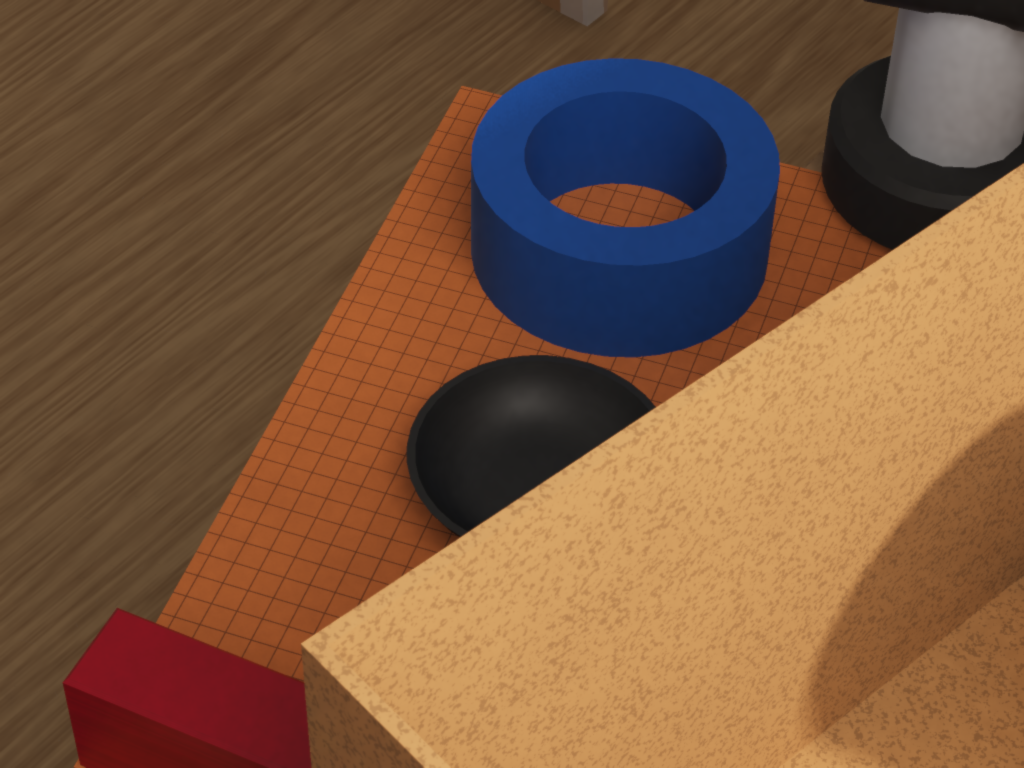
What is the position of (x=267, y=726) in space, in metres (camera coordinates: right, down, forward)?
(-0.073, 0.103, 0.708)

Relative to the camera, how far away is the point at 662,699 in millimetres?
660

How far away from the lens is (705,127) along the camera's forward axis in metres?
0.90

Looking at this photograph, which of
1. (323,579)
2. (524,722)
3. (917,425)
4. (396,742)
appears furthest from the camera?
(323,579)

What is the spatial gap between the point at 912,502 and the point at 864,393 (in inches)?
3.14

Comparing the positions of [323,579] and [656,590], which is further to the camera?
[323,579]

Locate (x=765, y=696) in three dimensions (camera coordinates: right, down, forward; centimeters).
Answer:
(7.7, 9.4, 71.2)

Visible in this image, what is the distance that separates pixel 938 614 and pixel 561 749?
0.626ft

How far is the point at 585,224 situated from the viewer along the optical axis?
0.86 meters

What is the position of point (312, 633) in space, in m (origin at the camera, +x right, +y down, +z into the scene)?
(-0.067, 0.084, 0.791)

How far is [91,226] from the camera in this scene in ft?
7.02

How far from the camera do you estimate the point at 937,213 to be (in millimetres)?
894

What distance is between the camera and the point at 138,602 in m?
1.85

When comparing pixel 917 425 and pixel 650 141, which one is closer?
pixel 917 425

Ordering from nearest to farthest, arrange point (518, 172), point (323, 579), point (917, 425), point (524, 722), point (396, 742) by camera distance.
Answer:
point (396, 742) < point (524, 722) < point (917, 425) < point (323, 579) < point (518, 172)

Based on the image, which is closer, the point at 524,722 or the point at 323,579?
the point at 524,722

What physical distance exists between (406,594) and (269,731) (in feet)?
0.64

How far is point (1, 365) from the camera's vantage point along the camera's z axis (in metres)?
2.02

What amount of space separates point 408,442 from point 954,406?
8.49 inches

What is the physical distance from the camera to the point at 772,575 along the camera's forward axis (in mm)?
662

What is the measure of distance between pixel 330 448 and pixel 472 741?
0.878 feet

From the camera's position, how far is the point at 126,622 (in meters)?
0.73
